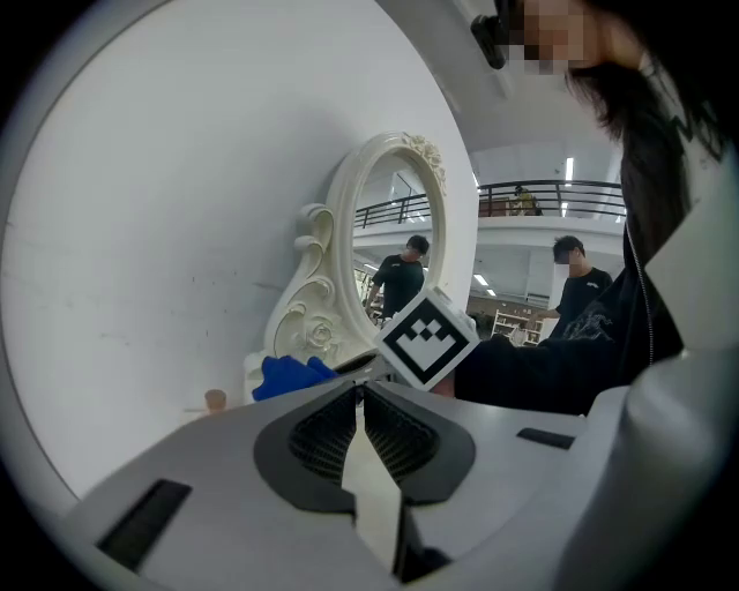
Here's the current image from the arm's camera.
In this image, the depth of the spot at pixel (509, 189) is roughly 98.8 inches.
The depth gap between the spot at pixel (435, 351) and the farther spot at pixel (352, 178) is 7.4 inches.
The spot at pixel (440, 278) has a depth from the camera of 25.9 inches.
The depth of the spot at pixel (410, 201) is 21.9 inches.
